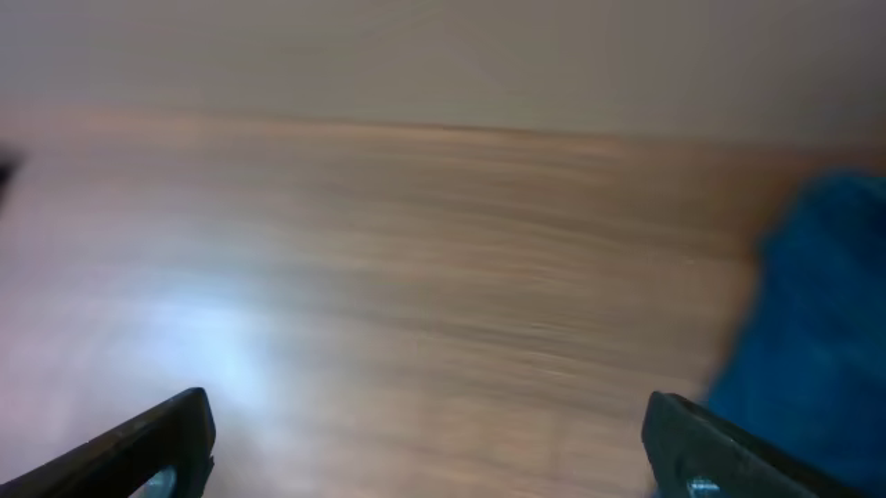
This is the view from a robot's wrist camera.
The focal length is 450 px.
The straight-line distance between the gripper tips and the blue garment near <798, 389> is 384 mm.
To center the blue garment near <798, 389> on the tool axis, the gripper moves 278 mm to the right and 173 mm down.
